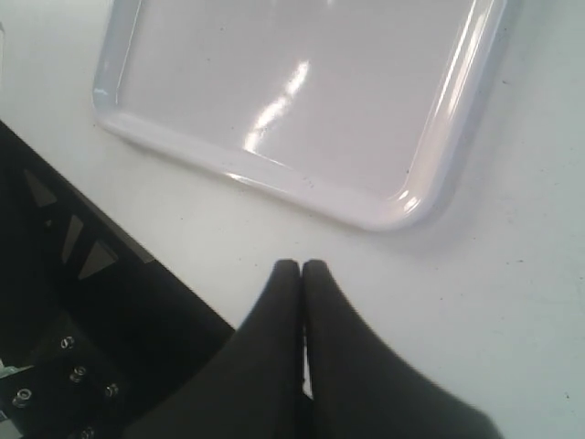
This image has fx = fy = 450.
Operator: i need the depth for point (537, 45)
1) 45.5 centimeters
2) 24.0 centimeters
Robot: 2) 24.0 centimeters
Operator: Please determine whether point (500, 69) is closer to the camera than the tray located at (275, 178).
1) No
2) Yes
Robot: 2) Yes
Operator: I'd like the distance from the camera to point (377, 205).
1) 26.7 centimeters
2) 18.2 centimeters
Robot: 1) 26.7 centimeters
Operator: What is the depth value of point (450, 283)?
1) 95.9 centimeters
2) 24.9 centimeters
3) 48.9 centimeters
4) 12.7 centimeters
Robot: 2) 24.9 centimeters
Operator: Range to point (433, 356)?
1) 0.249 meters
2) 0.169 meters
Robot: 1) 0.249 meters
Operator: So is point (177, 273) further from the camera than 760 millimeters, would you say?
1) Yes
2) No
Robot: 2) No
